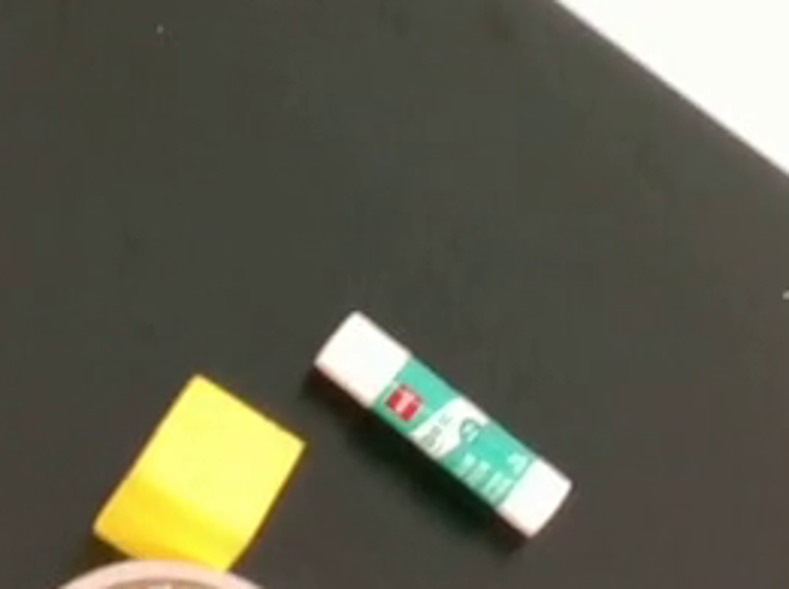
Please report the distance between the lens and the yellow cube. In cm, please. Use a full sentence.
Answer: Measured from the camera, the yellow cube is 47.0 cm away.
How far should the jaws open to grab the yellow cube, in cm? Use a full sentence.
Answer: The span of the yellow cube from edge to edge is 3.6 cm.
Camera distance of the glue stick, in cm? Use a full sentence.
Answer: As far as I can tell, the glue stick is 54.4 cm from the camera.
